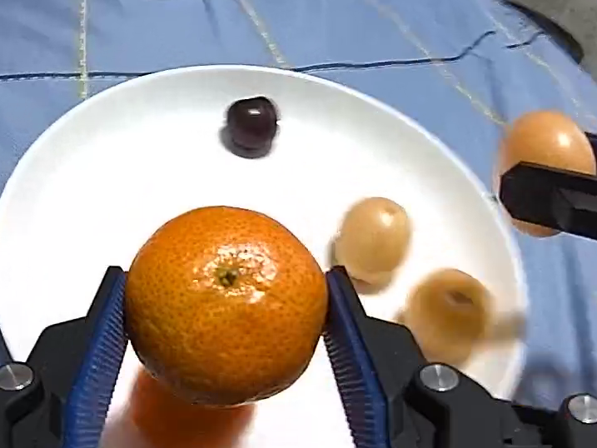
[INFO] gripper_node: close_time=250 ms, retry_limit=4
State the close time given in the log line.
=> 250 ms
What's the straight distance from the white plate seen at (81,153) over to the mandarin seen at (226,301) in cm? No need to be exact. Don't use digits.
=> eighteen centimetres
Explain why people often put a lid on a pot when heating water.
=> A lid traps heat and steam, so the water boils faster and uses less energy.
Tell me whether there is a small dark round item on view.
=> Yes, there is.
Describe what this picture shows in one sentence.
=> A gripper holds an orange citrus fruit above a white plate with a dark round fruit and pale tan round items, on a blue cloth.
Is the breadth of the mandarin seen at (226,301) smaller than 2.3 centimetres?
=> no
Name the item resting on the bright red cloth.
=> The cloth is blue, not red; a white plate rests on it.
